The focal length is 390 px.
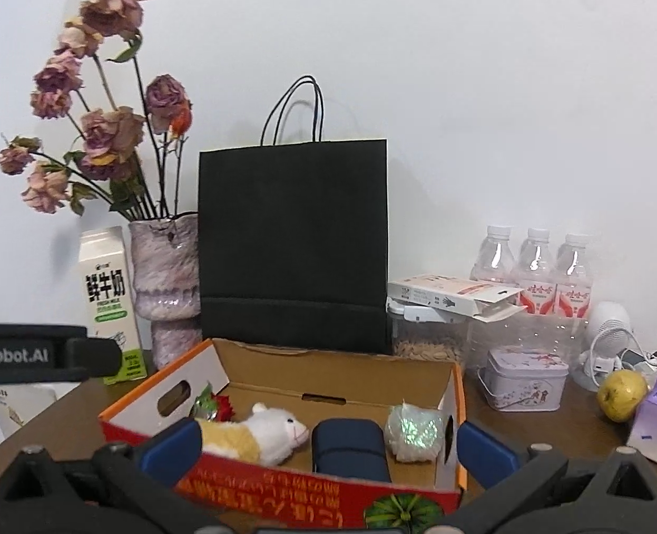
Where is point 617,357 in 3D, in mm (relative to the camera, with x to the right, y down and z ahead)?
(452, 120, 477)

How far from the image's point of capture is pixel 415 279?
52.3cm

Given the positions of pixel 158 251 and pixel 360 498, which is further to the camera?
pixel 158 251

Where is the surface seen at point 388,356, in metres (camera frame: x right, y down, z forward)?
(0.071, 0.106, 0.457)

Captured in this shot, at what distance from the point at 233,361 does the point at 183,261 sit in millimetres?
156

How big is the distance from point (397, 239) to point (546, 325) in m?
0.252

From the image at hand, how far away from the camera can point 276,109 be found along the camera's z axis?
0.558 metres

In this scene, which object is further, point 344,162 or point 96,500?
point 344,162

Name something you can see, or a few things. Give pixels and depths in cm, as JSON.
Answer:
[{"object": "plush toy", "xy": [258, 437], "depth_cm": 32.4}, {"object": "cardboard box", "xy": [459, 387], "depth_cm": 36.9}]

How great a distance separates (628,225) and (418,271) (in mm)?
362

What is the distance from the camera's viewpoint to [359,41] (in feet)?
1.732

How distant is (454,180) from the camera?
54.0cm

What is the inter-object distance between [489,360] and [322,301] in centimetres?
23.5

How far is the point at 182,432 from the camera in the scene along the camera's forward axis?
0.345 ft

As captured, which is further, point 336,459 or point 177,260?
point 177,260

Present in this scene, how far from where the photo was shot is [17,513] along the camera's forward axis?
0.139ft

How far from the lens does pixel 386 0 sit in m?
0.505

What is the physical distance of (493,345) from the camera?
0.509m
